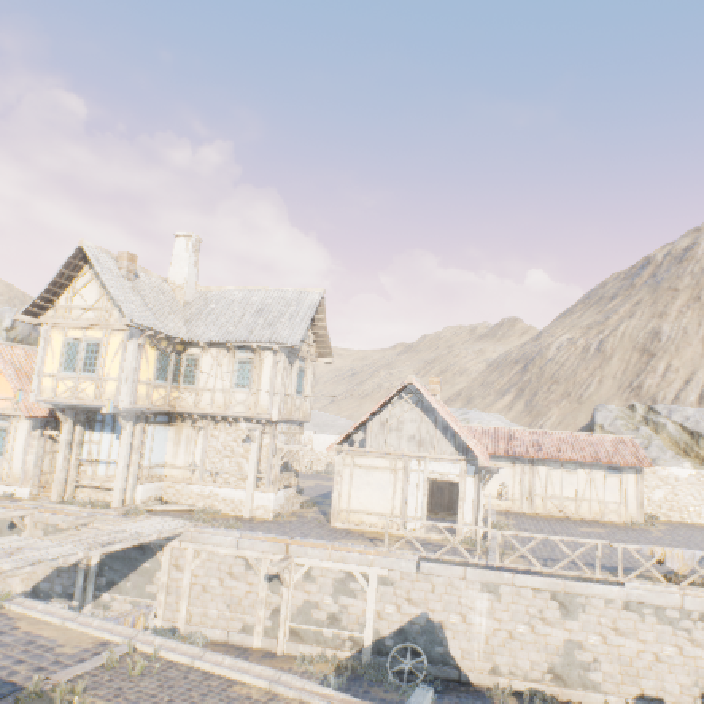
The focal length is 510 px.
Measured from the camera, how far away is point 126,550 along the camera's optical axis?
722 inches

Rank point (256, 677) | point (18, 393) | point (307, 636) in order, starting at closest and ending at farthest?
1. point (256, 677)
2. point (307, 636)
3. point (18, 393)

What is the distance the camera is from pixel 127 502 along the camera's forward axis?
2052cm

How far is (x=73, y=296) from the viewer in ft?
67.6

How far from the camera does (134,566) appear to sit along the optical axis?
59.6 feet

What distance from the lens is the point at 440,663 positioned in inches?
590

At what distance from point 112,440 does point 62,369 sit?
137 inches

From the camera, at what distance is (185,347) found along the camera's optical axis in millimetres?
22576

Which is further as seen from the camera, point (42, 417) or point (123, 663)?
point (42, 417)

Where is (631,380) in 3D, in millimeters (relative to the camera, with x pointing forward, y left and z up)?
(60311, -34756, -3654)

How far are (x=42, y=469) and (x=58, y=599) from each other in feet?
19.8

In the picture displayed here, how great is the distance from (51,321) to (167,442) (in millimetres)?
6573

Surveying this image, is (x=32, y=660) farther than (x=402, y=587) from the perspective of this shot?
No

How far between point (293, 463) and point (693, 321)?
62.8 meters

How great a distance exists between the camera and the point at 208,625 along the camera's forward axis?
17113 mm

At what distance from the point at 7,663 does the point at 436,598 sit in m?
11.0

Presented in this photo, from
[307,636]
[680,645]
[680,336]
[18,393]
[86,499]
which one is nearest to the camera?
[680,645]

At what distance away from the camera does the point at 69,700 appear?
7353mm

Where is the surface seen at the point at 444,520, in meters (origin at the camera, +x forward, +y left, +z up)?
(22.85, -4.27, -7.75)

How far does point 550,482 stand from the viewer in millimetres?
26512

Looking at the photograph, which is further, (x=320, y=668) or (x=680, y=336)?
(x=680, y=336)

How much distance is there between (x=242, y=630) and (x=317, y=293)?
13674 mm

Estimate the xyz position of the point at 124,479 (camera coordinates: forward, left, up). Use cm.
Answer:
(2027, 865, -494)
